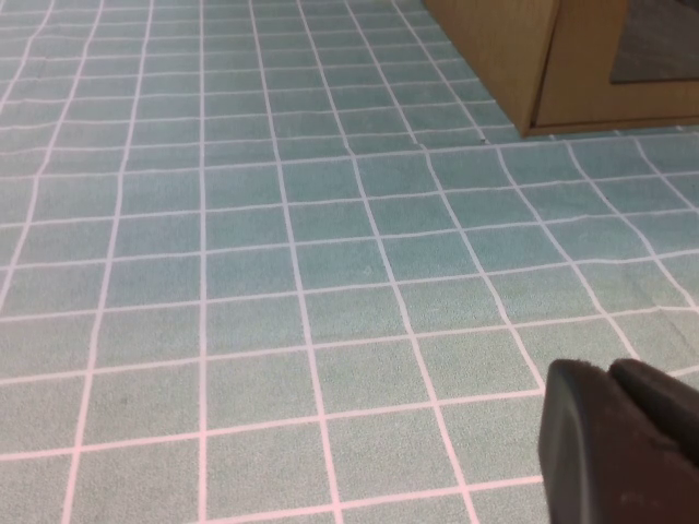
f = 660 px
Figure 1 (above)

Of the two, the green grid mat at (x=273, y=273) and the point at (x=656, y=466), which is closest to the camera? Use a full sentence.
In the comparison between the green grid mat at (x=273, y=273) and the point at (x=656, y=466), the closer to the camera is the point at (x=656, y=466).
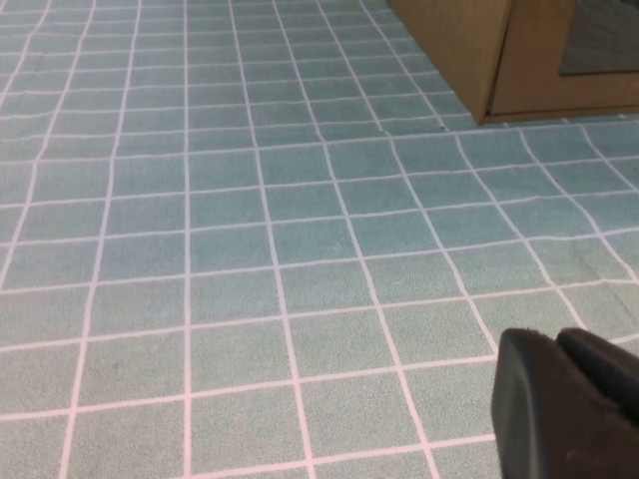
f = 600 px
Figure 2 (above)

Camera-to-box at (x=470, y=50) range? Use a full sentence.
The depth of the box at (x=470, y=50) is 46 cm.
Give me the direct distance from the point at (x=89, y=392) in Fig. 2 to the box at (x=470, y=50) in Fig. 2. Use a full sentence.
The 3D distance between the point at (x=89, y=392) in Fig. 2 and the box at (x=470, y=50) in Fig. 2 comes to 36 cm.
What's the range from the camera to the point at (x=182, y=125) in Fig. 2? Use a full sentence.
The point at (x=182, y=125) in Fig. 2 is at a depth of 45 cm.
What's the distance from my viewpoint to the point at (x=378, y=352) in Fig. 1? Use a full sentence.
The point at (x=378, y=352) in Fig. 1 has a depth from the camera of 30 cm.
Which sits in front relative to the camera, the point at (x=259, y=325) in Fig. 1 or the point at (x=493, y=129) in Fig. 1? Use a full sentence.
Between the point at (x=259, y=325) in Fig. 1 and the point at (x=493, y=129) in Fig. 1, the one that comes first in depth is the point at (x=259, y=325) in Fig. 1.
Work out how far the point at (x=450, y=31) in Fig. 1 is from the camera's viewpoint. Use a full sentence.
The point at (x=450, y=31) in Fig. 1 sits 59 cm from the camera.
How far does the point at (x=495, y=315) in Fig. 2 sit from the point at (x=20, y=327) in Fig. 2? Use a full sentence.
A straight line from the point at (x=20, y=327) in Fig. 2 to the point at (x=495, y=315) in Fig. 2 would be 23 cm long.
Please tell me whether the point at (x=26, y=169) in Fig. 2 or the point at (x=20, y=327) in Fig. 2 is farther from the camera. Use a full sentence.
In terms of distance to the camera, between the point at (x=26, y=169) in Fig. 2 and the point at (x=20, y=327) in Fig. 2 the larger belongs to the point at (x=26, y=169) in Fig. 2.
